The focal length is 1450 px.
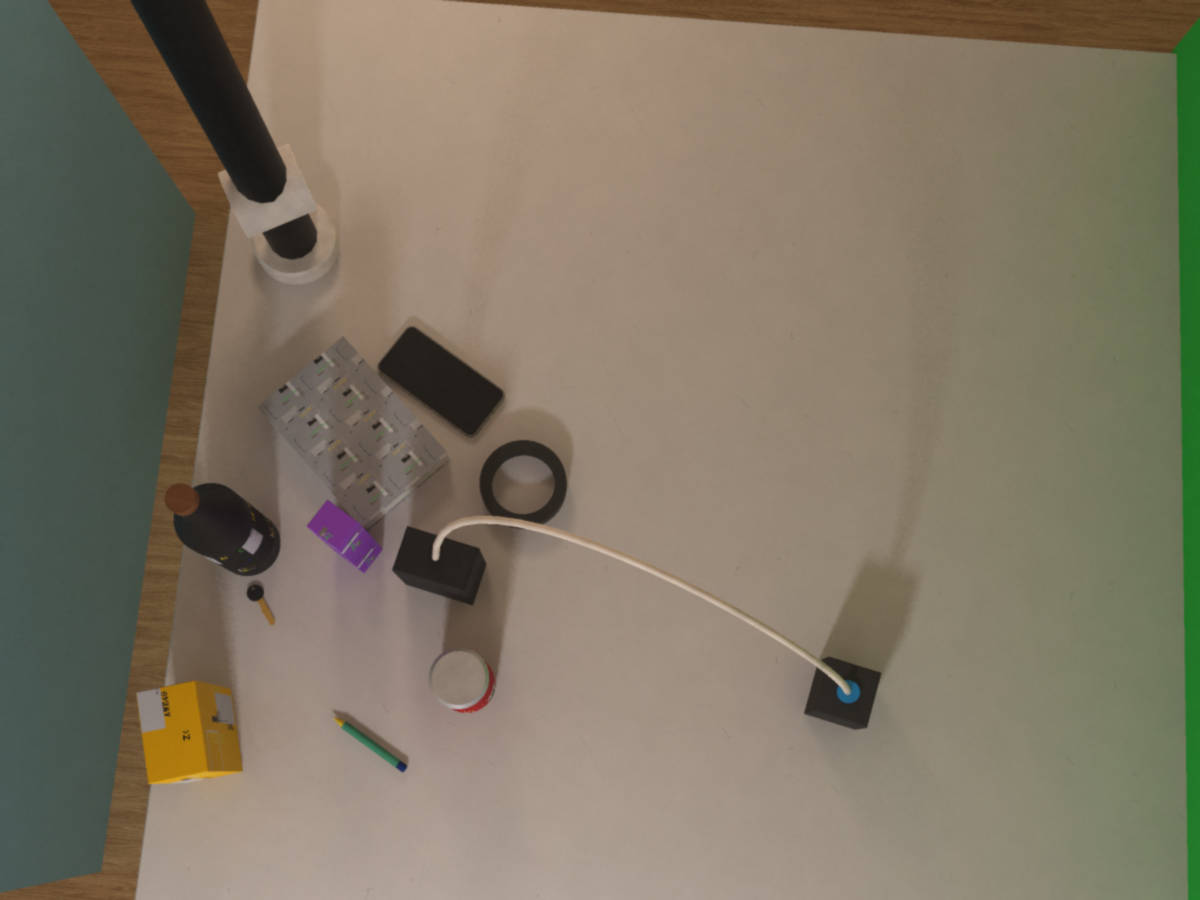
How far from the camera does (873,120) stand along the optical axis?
1.850 meters

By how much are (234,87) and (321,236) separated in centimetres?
37.3

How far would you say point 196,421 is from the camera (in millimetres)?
2648

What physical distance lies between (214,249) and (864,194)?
1.386 meters

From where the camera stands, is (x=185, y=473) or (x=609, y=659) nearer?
(x=609, y=659)

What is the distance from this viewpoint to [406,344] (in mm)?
1770

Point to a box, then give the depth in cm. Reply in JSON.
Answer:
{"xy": [188, 732], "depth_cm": 151.9}

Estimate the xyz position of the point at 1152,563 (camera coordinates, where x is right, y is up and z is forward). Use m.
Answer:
(0.660, -0.136, 1.729)

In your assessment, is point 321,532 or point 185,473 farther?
point 185,473

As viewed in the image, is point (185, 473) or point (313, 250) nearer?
point (313, 250)

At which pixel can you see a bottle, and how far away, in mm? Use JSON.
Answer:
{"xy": [223, 527], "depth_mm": 1513}

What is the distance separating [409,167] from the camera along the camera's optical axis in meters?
1.829

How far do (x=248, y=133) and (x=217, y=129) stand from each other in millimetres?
35

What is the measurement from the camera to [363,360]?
173.8cm

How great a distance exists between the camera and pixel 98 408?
2.296 meters

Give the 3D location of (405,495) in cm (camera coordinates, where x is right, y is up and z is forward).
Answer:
(-23.3, -5.4, 173.3)

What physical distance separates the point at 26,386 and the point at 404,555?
2.436 feet

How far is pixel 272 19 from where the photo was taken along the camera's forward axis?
1871mm

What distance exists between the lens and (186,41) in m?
1.311
